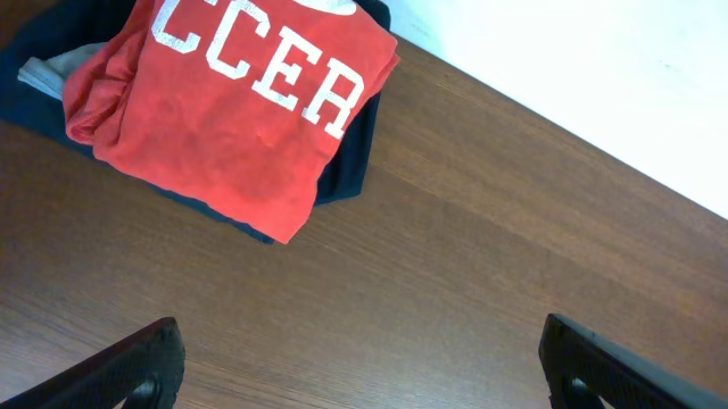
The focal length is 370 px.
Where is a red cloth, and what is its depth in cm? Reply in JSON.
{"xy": [178, 123], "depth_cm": 25.6}
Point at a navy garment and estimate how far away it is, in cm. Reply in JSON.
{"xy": [80, 23], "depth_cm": 29.6}
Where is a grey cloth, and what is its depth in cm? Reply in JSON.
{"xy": [43, 74], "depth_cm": 26.8}
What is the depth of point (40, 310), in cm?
32.1
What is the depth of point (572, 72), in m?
0.364
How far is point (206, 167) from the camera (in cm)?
26.2
